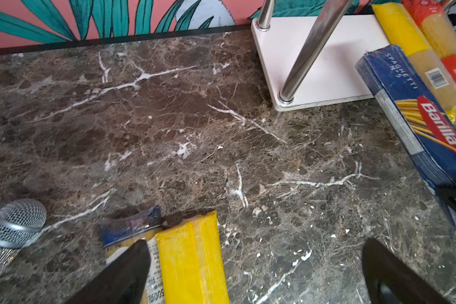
**Does reaching the Barilla box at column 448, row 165 mean moving the hand left or right?**
right

**Please say if the glittery microphone is on the left or right of the tool.**
left

**Along the gripper's forward direction, how far do the fingertips have left to the glittery microphone? Give it in centimeters. No need to be exact. Number only.**
13

